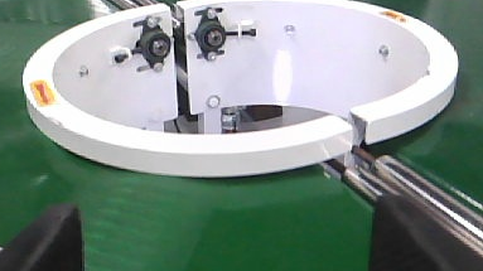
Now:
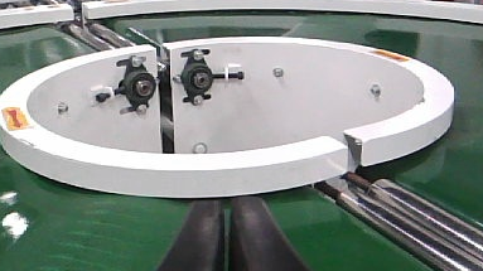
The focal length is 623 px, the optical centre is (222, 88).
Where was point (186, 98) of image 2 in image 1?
[199, 55]
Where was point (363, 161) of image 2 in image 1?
[368, 139]
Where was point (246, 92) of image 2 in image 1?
[258, 48]
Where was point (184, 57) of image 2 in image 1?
[198, 15]
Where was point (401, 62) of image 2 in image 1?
[409, 26]
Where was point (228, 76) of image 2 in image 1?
[241, 33]
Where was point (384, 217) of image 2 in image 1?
[383, 195]
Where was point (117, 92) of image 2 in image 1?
[135, 52]
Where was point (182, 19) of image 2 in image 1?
out of view
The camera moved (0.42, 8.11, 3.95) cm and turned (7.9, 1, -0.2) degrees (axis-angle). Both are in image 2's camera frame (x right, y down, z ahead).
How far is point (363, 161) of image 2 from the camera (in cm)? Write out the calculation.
In image 1: (368, 139)
Lens distortion: small
With the camera's turn undone = (368, 139) rotated by (-7.9, -1, 0.2) degrees = (359, 227)
Disparity in y = 227 - 161 = 66 px
Pixels from centre = 227 - 88 = 139 px
Depth = (focal length * move down - pixels from centre * move ahead) / disparity = (623 * 8.11 - 139 * 3.95) / 66 = (5052.53 - 549.05) / 66 = 4503.48 / 66 = 68.2 cm
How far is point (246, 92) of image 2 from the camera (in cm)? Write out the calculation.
In image 1: (258, 48)
Lens distortion: small
With the camera's turn undone = (258, 48) rotated by (-7.9, -1, 0.2) degrees = (247, 134)
Disparity in y = 134 - 92 = 42 px
Pixels from centre = 134 - 88 = 46 px
Depth = (focal length * move down - pixels from centre * move ahead) / disparity = (623 * 8.11 - 46 * 3.95) / 42 = (5052.53 - 181.7) / 42 = 4870.83 / 42 = 116.0 cm
